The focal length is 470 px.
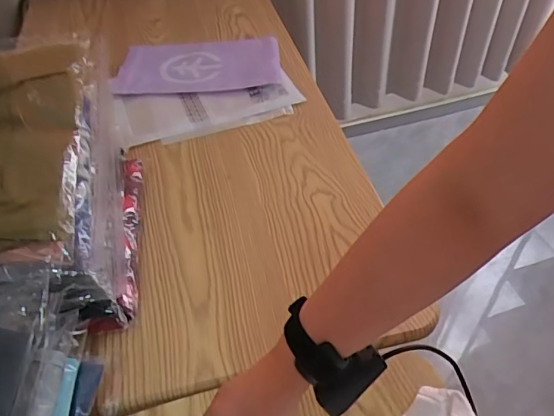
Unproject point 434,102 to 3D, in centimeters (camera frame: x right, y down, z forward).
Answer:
(68.8, -46.1, 205.6)

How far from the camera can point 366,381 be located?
1.397ft

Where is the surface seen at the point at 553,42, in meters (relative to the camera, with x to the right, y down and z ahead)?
(0.157, -0.094, 0.267)

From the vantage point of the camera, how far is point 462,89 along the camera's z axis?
194.2 cm

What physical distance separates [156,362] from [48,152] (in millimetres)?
247

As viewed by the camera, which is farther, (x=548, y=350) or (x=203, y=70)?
(x=548, y=350)

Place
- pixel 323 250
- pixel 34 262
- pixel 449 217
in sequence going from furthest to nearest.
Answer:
pixel 323 250, pixel 34 262, pixel 449 217

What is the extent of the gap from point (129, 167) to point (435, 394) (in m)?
0.486

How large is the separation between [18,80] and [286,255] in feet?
1.177

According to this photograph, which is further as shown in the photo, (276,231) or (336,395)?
(276,231)

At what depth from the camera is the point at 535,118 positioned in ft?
0.935

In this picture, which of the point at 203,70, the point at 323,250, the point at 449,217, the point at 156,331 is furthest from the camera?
the point at 203,70

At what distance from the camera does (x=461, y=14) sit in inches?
68.60

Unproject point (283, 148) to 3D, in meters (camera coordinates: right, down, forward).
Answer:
(0.011, -0.095, 0.748)

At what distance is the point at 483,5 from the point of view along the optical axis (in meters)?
1.758

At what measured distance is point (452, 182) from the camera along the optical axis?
33.4 centimetres

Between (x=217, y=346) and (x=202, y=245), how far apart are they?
15.4 centimetres

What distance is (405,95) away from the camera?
1928 mm

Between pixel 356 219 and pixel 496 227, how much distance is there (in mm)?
321

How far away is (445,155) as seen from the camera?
13.93 inches

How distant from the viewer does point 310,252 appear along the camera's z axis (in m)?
0.601

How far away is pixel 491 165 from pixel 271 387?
251 millimetres

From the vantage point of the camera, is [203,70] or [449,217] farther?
[203,70]
